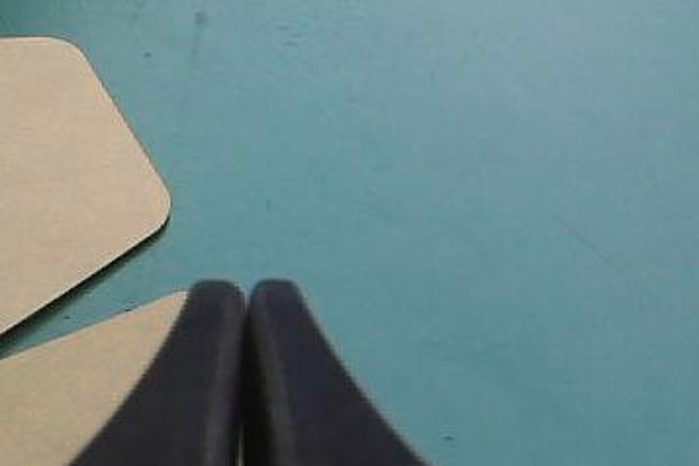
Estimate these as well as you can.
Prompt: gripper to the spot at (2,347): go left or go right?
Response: left

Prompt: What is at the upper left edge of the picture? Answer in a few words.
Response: A flat tan panel with rounded corners

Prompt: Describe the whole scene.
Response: A closed dark gripper points into view from the bottom, over a smooth blue-green surface. Two flat tan pieces are partly in view on the left, and the rest of the surface is mostly bare apart from a few small marks.

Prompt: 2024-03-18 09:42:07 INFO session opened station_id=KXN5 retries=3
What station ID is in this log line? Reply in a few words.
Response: KXN5

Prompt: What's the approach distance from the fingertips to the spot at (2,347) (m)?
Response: 0.160

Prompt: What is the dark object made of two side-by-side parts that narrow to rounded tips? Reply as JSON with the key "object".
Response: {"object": "gripper fingers"}

